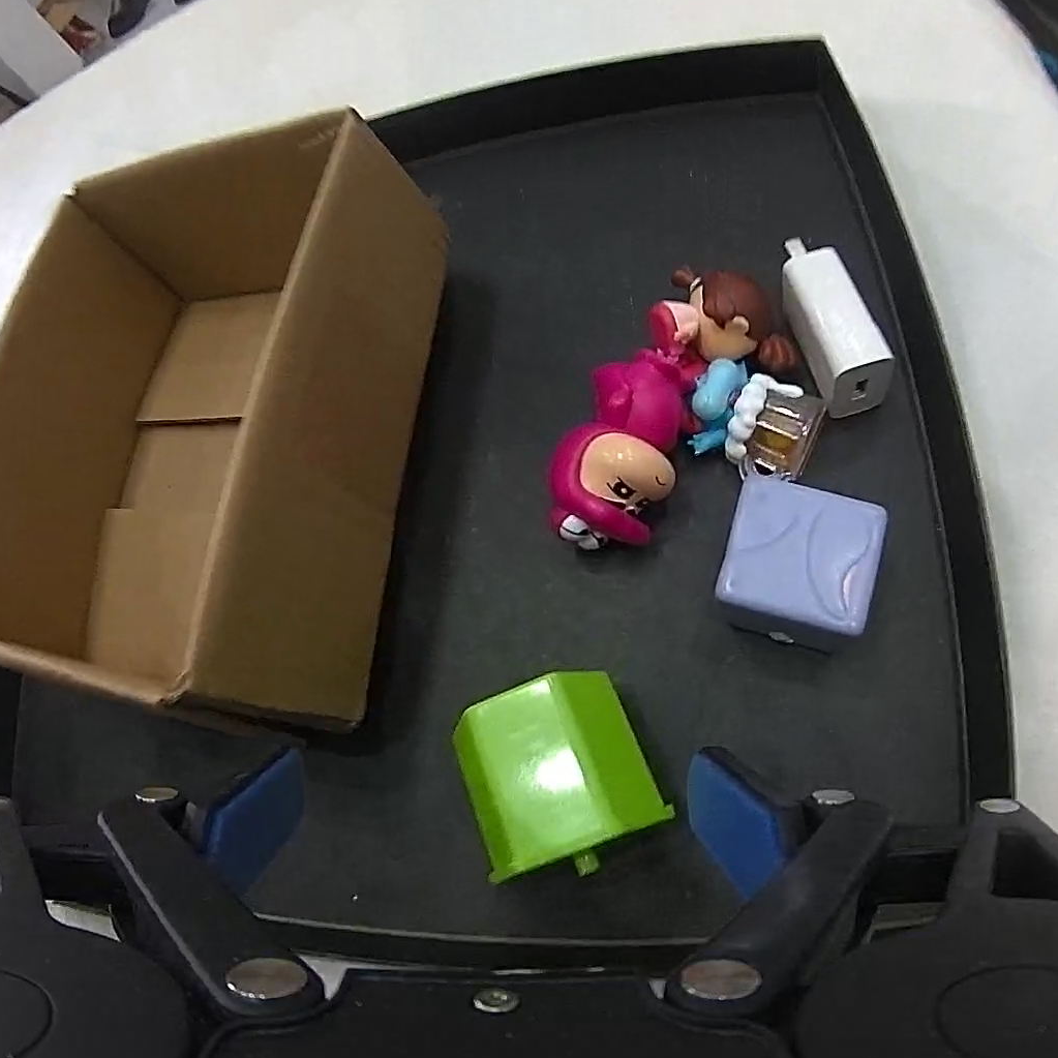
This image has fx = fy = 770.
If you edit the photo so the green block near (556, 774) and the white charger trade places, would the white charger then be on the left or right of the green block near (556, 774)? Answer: left
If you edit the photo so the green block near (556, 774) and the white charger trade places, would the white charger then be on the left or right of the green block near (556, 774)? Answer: left
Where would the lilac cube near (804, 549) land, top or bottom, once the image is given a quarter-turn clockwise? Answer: bottom
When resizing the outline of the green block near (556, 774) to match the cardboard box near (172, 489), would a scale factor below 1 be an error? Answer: yes
